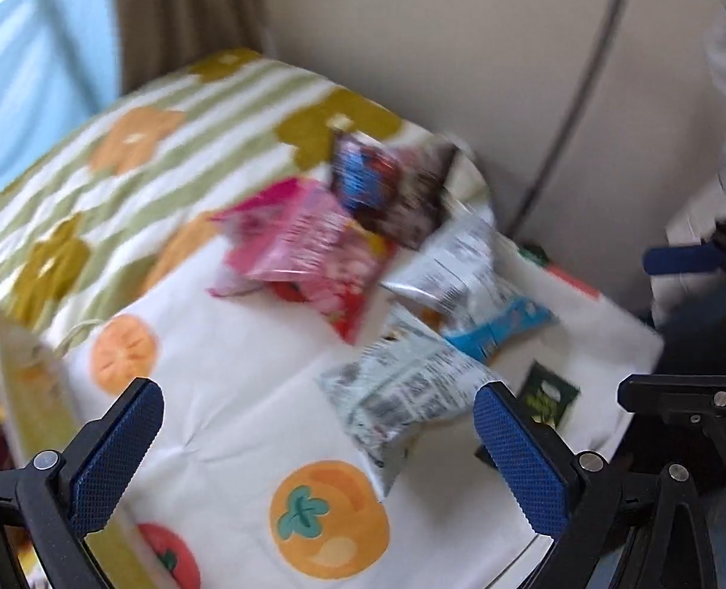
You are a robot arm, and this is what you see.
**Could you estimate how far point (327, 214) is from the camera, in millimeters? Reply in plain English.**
312 millimeters or so.

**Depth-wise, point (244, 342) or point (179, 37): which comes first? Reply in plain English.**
Point (244, 342) is in front.

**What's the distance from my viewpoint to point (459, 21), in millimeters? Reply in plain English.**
The depth is 607 millimeters.

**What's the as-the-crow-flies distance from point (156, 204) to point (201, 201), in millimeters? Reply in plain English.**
About 109 millimeters, straight-line.

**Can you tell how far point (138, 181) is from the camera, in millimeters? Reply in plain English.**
The depth is 707 millimeters.

